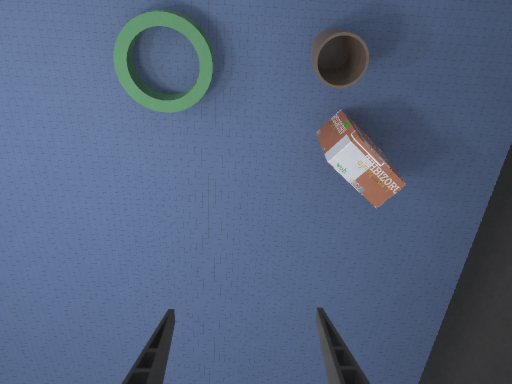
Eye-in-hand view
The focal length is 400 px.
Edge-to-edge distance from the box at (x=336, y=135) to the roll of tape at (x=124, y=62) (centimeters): 13.8
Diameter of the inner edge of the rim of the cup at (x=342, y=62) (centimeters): 4.6
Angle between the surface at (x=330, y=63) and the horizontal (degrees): 1
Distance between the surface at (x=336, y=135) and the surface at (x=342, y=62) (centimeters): 8.0
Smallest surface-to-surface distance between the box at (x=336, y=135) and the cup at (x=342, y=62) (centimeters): 4.3
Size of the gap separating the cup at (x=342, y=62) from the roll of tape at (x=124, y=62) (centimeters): 10.3
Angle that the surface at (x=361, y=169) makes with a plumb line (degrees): 90
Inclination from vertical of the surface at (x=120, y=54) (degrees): 90
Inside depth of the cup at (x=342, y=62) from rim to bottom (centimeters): 5.5
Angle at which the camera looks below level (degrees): 61
